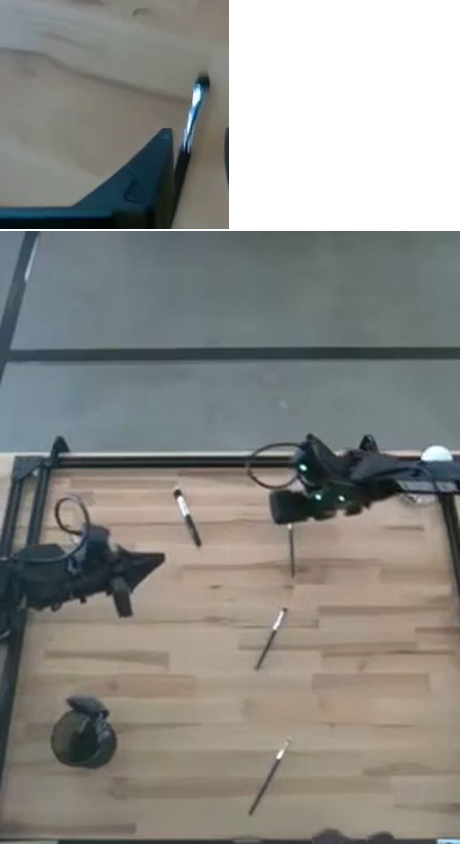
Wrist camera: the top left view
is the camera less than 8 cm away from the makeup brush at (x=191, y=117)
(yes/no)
no
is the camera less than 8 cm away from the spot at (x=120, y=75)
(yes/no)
no
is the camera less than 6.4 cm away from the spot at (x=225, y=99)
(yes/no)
no
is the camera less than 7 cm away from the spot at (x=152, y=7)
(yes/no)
no
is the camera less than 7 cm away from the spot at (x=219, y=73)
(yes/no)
no
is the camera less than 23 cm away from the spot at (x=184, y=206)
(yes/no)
yes
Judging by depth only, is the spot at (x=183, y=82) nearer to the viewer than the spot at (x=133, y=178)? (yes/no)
no
